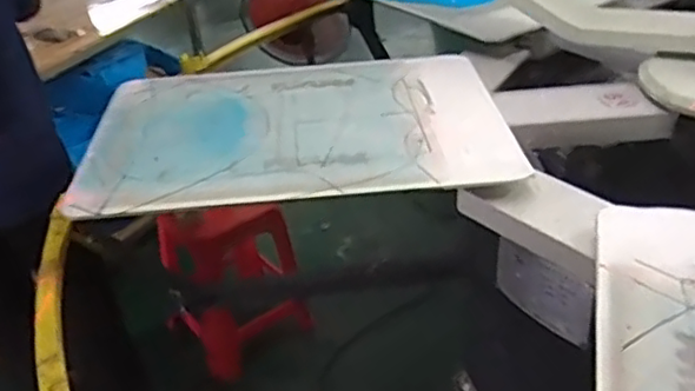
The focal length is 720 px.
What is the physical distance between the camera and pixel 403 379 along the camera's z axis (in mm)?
1943

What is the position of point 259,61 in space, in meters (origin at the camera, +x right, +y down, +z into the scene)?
(-0.331, -0.504, 2.703)

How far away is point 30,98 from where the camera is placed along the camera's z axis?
4.889 ft

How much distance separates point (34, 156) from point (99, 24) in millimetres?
1103

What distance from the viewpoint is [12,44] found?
1452 mm

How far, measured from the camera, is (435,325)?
1906mm

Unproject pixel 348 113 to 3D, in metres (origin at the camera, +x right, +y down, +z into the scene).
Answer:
(0.001, -0.174, 1.528)

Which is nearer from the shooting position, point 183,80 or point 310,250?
point 183,80

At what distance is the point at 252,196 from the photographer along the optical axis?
50.34 inches

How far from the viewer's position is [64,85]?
215.9cm

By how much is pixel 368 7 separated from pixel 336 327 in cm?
122.8

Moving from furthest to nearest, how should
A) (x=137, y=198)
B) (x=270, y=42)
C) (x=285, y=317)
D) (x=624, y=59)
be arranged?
(x=270, y=42) > (x=285, y=317) > (x=624, y=59) > (x=137, y=198)

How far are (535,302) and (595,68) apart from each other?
0.78 metres

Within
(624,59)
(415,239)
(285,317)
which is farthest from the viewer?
(415,239)

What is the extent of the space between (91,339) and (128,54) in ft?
3.46

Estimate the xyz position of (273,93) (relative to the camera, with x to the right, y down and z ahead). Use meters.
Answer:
(-0.165, -0.228, 1.608)

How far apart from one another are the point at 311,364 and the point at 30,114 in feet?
3.22

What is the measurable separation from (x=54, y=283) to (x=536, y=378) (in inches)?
44.80

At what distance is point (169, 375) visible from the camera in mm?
1906

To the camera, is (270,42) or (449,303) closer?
(449,303)

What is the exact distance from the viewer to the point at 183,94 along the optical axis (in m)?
1.62

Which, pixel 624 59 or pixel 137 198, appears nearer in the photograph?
pixel 137 198

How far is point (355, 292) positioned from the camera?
6.483ft
